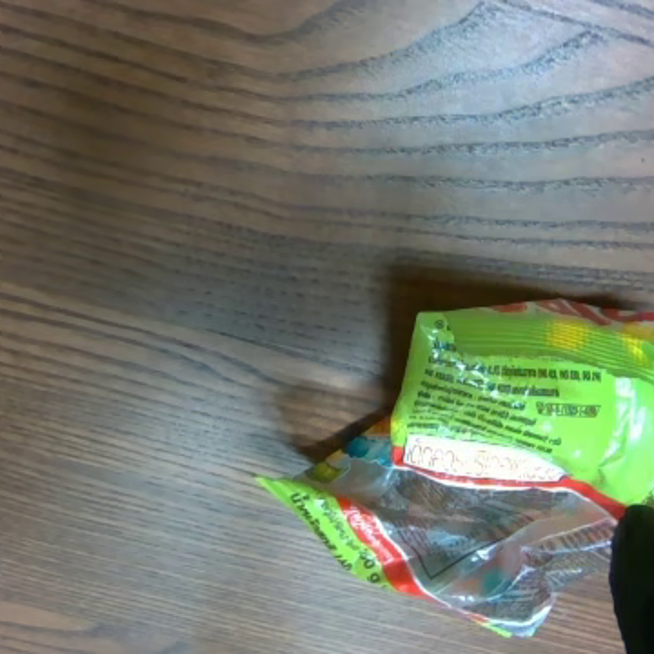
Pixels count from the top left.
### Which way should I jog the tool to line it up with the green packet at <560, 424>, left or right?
right

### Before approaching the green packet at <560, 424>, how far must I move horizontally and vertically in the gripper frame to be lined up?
right: 7 centimetres; down: 2 centimetres

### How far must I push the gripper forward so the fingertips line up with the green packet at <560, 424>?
6 centimetres

